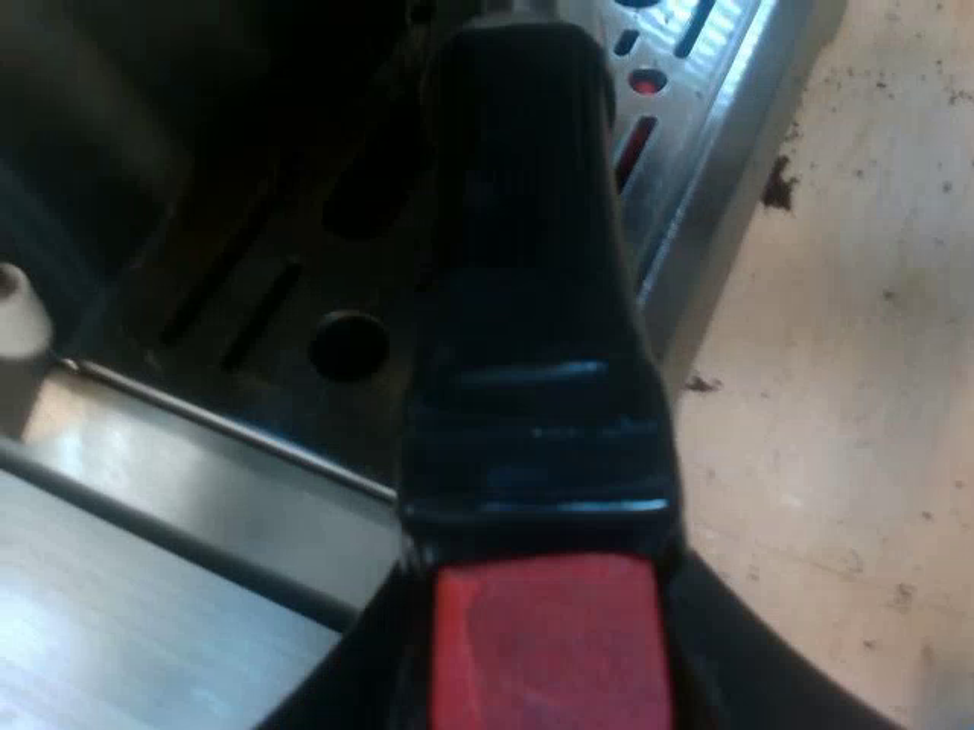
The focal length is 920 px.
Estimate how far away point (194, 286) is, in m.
0.223
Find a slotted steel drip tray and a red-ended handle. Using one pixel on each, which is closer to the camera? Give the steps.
Slotted steel drip tray: at (262, 320), depth: about 21.9 cm
Red-ended handle: at (545, 642), depth: about 8.0 cm
Comparison: 8.0 < 21.9
Closer: red-ended handle
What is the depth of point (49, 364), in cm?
21.2
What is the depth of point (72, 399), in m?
0.212
